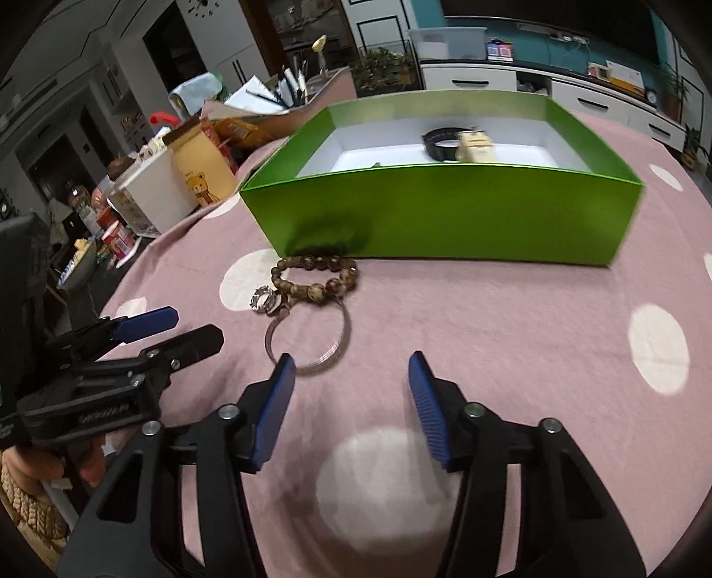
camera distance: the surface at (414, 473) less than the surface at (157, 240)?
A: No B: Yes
B
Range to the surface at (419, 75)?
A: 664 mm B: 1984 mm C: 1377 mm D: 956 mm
C
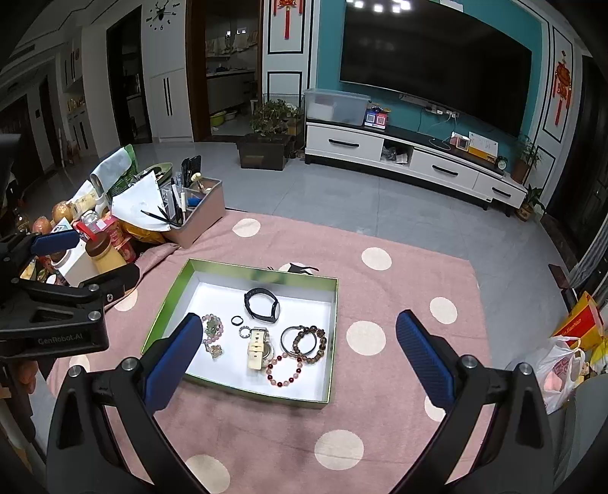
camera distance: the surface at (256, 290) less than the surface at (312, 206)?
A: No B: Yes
B
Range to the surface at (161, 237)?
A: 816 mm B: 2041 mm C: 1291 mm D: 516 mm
D
